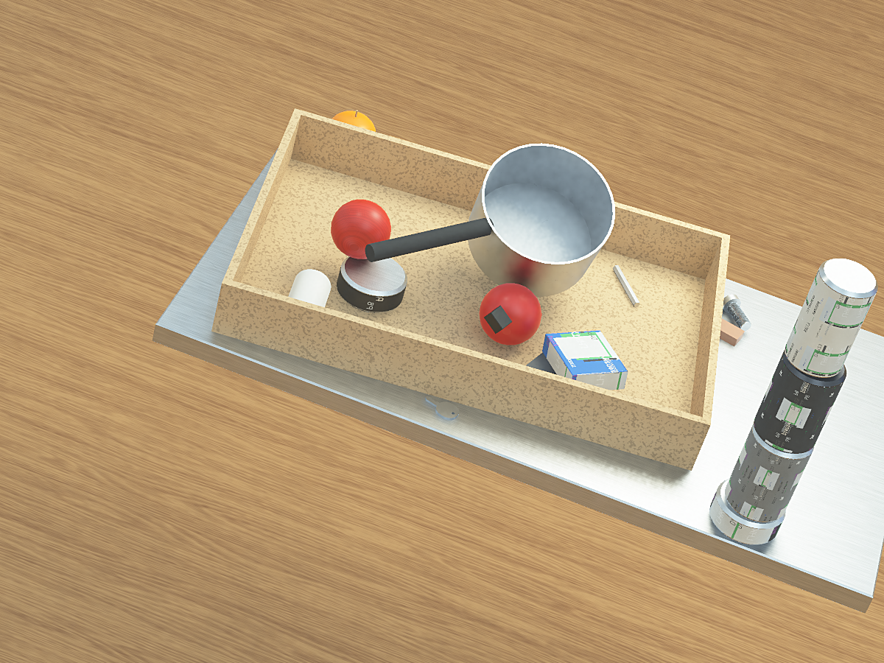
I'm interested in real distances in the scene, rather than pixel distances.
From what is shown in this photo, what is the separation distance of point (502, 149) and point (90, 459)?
1260 mm

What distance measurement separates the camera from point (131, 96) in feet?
13.514

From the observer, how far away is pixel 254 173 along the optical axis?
402.2 cm

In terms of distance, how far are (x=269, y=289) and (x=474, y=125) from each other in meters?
1.692

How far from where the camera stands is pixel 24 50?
4155 millimetres

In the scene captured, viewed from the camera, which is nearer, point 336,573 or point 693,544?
point 693,544

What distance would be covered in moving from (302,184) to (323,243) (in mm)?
124

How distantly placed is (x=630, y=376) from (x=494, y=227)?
25.6 cm

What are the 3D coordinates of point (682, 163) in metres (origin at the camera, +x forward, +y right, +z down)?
(4.386, 0.485, -0.338)

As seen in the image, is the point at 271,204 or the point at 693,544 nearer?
the point at 693,544

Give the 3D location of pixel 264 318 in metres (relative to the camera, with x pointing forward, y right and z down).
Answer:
(2.580, -0.211, -0.015)

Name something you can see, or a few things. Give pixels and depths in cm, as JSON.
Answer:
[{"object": "can", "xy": [831, 317], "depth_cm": 232.8}]

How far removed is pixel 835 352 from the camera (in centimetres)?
235.6

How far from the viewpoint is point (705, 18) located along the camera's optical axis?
191.58 inches

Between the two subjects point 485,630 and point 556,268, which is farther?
point 485,630

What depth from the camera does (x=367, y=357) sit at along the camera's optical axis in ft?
8.498

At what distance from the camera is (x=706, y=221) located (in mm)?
4247

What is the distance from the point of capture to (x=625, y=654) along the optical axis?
3298mm
